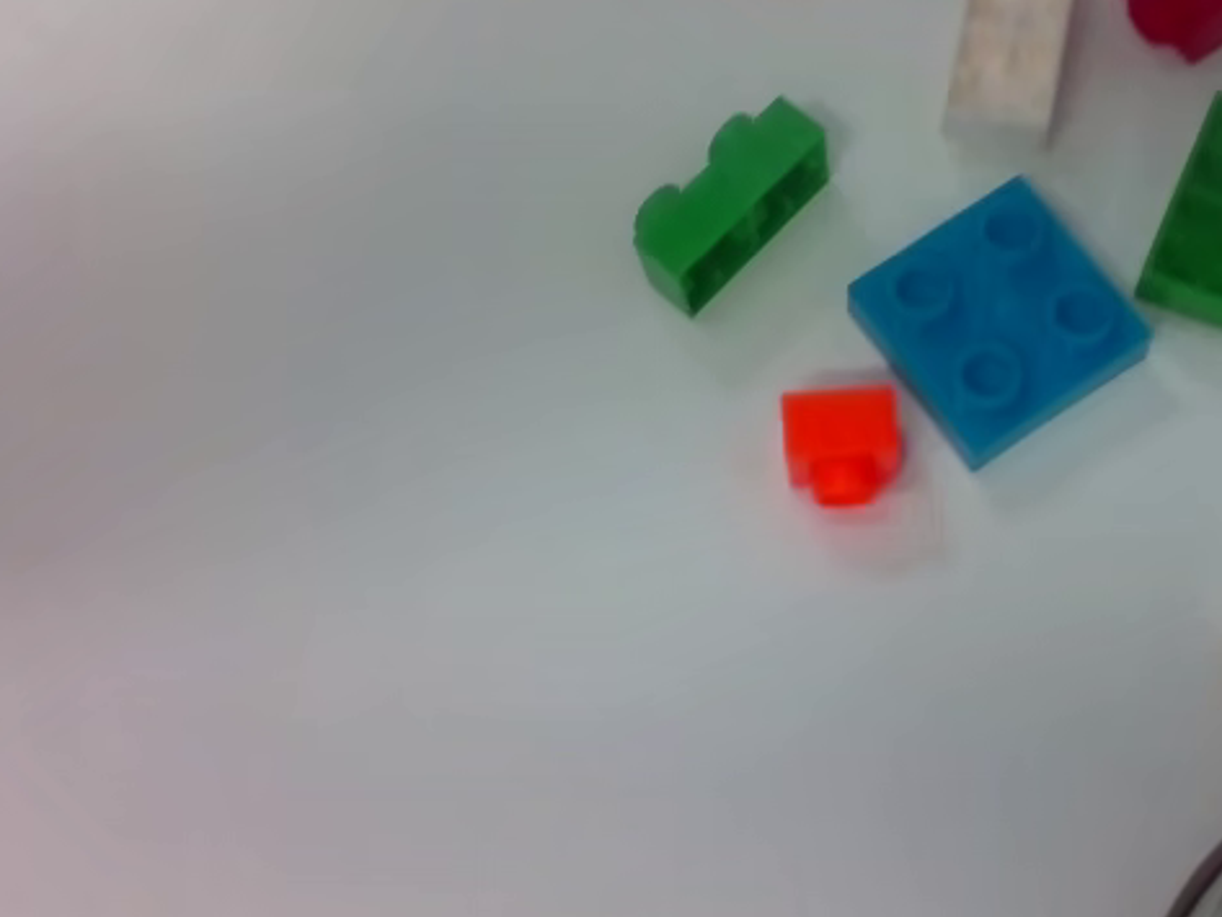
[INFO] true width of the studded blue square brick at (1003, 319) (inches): 1.2
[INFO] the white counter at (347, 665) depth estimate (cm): 21.2
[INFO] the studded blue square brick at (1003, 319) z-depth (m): 0.211
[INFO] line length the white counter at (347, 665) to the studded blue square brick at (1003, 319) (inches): 3.9
